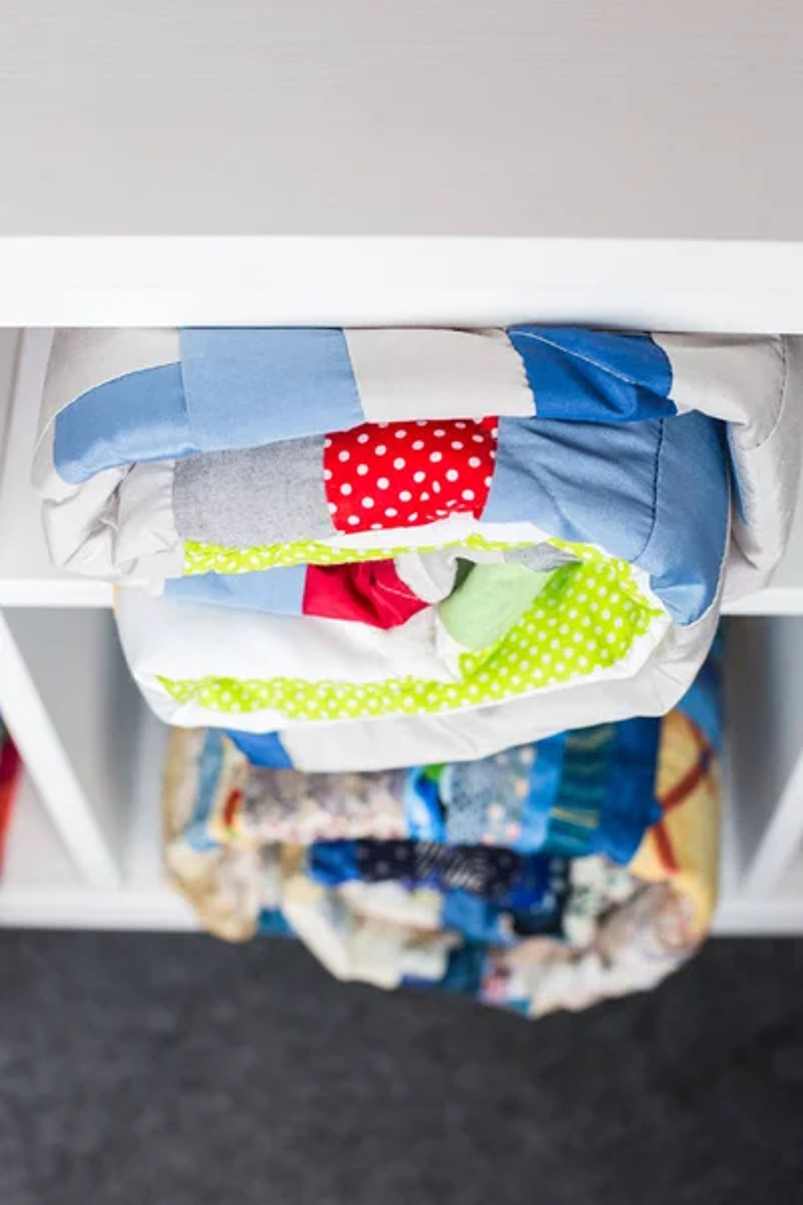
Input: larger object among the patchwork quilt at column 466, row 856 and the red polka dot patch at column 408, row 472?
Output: the patchwork quilt
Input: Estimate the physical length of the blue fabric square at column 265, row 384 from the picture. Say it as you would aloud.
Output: nine centimetres
